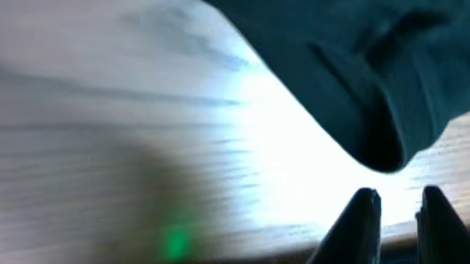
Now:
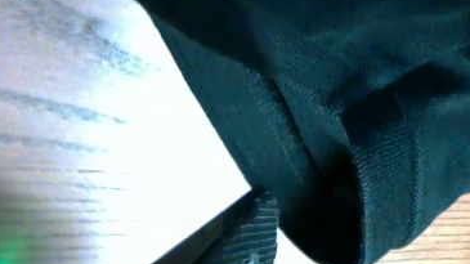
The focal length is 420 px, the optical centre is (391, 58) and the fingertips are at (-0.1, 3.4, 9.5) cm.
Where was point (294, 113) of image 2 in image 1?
[341, 74]
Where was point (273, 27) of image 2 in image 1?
[311, 10]
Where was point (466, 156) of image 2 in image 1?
[462, 71]
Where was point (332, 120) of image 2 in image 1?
[363, 62]
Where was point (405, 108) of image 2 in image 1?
[402, 43]
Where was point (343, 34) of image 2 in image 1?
[350, 2]
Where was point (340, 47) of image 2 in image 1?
[351, 13]
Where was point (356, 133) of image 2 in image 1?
[377, 65]
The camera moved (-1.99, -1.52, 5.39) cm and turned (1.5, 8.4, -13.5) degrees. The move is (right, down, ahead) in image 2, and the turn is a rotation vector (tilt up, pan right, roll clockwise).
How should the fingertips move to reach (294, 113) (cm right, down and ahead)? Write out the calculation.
In image 1: (341, 74)
Lens distortion: small
Corrected for the turn = (341, 74) rotated by (-1.5, -8.4, 13.5) degrees = (274, 66)
Parallax in y = 66 − 113 = -47 px
Pixels from centre = 66 − 58 = 8 px
Depth = (focal length × move down − pixels from centre × move ahead) / parallax = (420 × (-1.52) − 8 × 5.39) / (-47) = (-638.4 − 43.12) / (-47) = -681.52 / (-47) = 14.5 cm
Right of the camera = (x − centre x) × depth / focal length = (294 − 391) × 14.5 / 420 = -3.3 cm
Down from the camera = (y − centre y) × depth / focal length = (113 − 58) × 14.5 / 420 = 1.9 cm
Offset = (right, down, depth) − fingertips = (-3.3, 1.9, 14.5) − (-0.1, 3.4, 9.5) = (-3.2, -1.5, 5.0) cm
Between the fingers? no
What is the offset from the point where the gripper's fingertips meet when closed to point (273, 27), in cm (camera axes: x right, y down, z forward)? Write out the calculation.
In image 1: (311, 10)
Lens distortion: small
Corrected for the turn = (311, 10) rotated by (-1.5, -8.4, 13.5) degrees = (259, -6)
Parallax in y = -6 − 27 = -33 px
Pixels from centre = -6 − 58 = -64 px
Depth = (focal length × move down − pixels from centre × move ahead) / parallax = (420 × (-1.52) − (-64) × 5.39) / (-33) = (-638.4 − (-344.96)) / (-33) = -293.44 / (-33) = 8.9 cm
Right of the camera = (x − centre x) × depth / focal length = (273 − 391) × 8.9 / 420 = -2.5 cm
Down from the camera = (y − centre y) × depth / focal length = (27 − 58) × 8.9 / 420 = -0.7 cm
Offset = (right, down, depth) − fingertips = (-2.5, -0.7, 8.9) − (-0.1, 3.4, 9.5) = (-2.4, -4.1, -0.6) cm
Between the fingers? no
